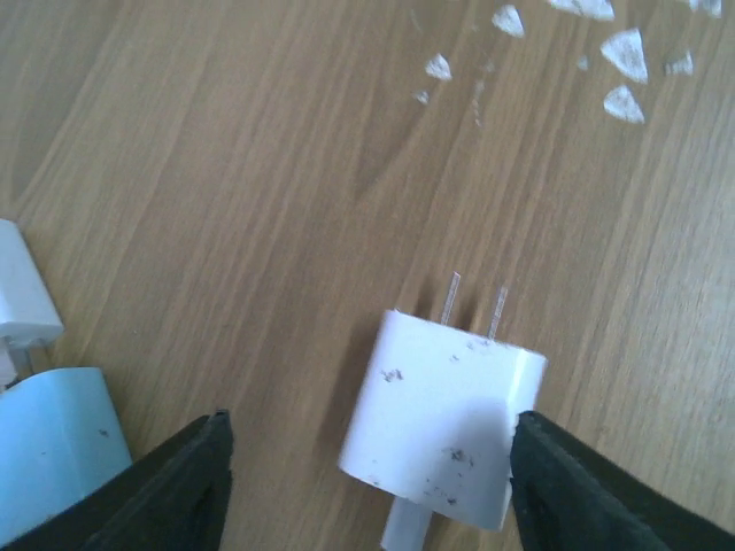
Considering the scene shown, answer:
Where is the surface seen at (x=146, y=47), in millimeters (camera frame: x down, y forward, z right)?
(-95, 182, -89)

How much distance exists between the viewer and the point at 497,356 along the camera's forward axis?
105mm

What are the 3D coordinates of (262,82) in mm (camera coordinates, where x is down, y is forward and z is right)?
(-74, 166, -38)

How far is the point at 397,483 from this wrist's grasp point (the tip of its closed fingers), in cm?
1.8

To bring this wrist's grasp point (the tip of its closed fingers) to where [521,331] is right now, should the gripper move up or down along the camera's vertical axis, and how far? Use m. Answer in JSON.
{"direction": "up", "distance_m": 0.019}

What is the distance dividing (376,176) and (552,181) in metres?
0.055

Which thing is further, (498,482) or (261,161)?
(261,161)

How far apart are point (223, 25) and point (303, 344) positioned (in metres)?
0.129

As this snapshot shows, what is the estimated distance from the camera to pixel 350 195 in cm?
15.0

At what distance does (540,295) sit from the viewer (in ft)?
0.431

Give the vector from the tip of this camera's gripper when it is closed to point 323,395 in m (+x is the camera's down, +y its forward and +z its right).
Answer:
(0.002, 0.045, -0.014)

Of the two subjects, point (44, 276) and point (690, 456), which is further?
point (44, 276)

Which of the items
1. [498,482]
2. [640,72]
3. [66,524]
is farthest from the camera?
[640,72]

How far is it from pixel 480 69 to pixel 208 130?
0.100 meters

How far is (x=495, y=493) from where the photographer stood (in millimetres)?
101

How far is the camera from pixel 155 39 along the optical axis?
18.1 centimetres

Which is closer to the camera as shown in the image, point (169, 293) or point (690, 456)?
point (690, 456)

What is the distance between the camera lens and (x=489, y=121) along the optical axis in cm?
14.4

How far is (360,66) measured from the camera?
0.158 metres

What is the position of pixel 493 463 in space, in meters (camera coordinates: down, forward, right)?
(0.041, 0.101, 0.029)

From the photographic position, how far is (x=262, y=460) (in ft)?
0.464

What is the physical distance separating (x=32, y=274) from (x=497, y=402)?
0.554 feet

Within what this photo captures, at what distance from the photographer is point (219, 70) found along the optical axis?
0.562 ft

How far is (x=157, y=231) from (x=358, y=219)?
0.076m

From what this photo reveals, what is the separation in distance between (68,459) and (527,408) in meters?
0.131

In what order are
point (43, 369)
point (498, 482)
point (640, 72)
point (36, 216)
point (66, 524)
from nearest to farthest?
point (66, 524) → point (498, 482) → point (640, 72) → point (43, 369) → point (36, 216)

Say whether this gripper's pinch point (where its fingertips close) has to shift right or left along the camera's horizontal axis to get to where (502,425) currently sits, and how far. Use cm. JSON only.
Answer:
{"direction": "right", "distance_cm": 3.0}
